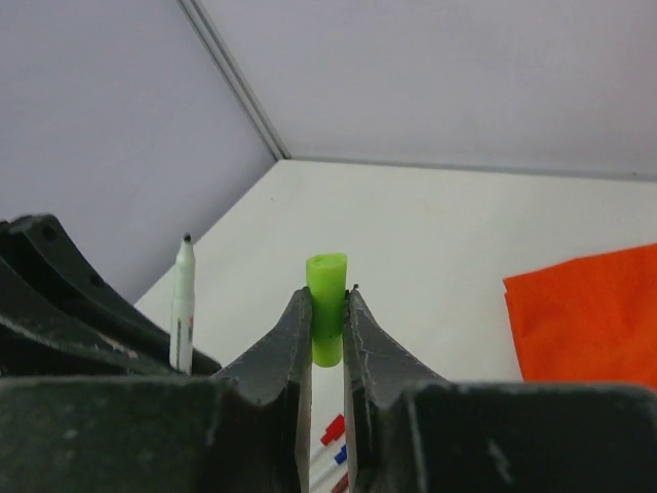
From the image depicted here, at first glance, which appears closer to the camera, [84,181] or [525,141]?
[525,141]

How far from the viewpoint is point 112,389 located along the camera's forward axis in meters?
0.035

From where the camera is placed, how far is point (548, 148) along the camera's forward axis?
601 millimetres

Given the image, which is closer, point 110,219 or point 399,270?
point 399,270

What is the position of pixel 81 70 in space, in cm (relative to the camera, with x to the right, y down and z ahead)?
(-40.9, -29.2, 73.5)

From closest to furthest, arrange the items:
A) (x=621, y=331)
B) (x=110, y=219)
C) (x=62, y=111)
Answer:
1. (x=621, y=331)
2. (x=62, y=111)
3. (x=110, y=219)

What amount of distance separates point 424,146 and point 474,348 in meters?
0.395

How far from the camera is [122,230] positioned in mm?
830

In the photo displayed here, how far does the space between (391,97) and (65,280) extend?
0.599m

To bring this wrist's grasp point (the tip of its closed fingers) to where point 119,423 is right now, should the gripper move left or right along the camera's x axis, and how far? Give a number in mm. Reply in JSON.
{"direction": "left", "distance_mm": 16}

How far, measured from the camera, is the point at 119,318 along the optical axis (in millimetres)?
218

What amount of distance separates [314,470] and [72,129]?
0.662 meters

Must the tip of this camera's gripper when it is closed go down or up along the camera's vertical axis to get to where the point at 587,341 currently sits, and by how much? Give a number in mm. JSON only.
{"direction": "down", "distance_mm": 69}

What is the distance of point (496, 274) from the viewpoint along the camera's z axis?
51.4 cm

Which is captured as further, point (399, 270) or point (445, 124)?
point (445, 124)

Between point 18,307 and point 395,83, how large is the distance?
0.614 meters

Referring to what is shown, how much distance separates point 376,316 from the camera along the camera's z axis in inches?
21.65

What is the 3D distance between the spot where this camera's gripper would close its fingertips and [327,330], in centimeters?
1.4

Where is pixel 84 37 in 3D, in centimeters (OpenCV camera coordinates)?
(-40.0, -34.3, 72.8)

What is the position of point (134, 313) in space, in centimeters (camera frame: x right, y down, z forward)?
(-9.8, 3.4, 22.6)

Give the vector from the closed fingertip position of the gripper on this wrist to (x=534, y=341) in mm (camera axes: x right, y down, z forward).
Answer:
(196, 73, 269)

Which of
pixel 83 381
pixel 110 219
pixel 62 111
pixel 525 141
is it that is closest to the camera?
pixel 83 381

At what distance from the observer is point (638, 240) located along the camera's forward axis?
464 mm

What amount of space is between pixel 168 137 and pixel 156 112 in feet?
0.162

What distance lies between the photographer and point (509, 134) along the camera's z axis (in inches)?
24.50

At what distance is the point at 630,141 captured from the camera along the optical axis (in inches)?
20.66

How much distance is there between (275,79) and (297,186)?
0.207 meters
